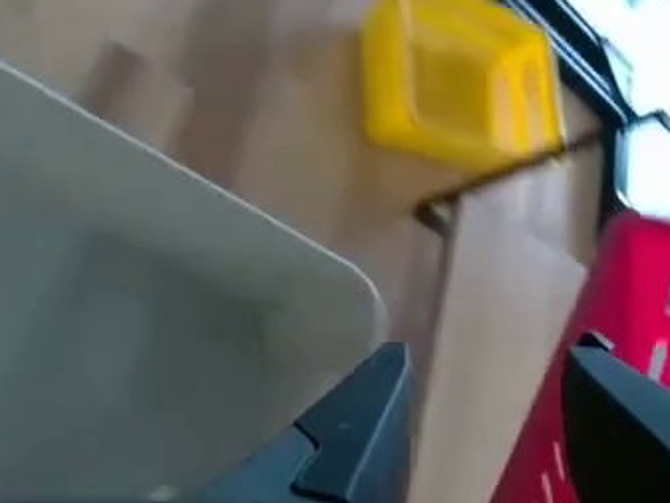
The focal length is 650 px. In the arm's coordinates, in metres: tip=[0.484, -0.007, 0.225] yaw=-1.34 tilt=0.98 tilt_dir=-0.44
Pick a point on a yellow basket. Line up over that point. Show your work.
Yellow basket: pixel (460, 58)
Going straight down, the gripper lands at: (77, 440)
Offset right in the image ≈ 0.226 m
Offset up in the image ≈ 0.301 m
Image right, in the arm's axes = (cos(yaw), sin(yaw)) = (cos(-1.34), sin(-1.34)) = (0.229, -0.973)
Image up, in the arm's axes = (-sin(yaw), cos(yaw)) = (0.973, 0.229)
Move = offset right × image right + offset up × image up = 0.226 × (0.229, -0.973) + 0.301 × (0.973, 0.229) = (0.345, -0.151) m
Goal = tip + move = (0.484, -0.007) + (0.345, -0.151) = (0.829, -0.158) m
Length of the move = √(0.345² + (-0.151)²) = 0.377 m
Lined up already (within 0.02 m)? 0.377 ≥ 0.02, so no
